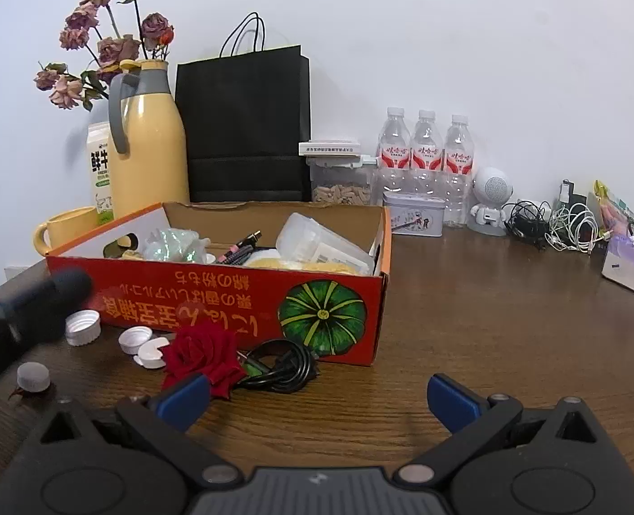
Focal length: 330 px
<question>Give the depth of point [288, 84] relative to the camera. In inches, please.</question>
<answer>About 20.2 in</answer>
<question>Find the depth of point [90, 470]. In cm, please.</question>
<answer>About 4.3 cm</answer>
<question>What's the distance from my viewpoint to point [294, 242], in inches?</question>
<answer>About 12.2 in</answer>
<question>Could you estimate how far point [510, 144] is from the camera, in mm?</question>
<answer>About 599 mm</answer>
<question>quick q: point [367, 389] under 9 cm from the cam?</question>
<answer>No</answer>
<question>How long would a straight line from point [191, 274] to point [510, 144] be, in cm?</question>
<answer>About 67.5 cm</answer>
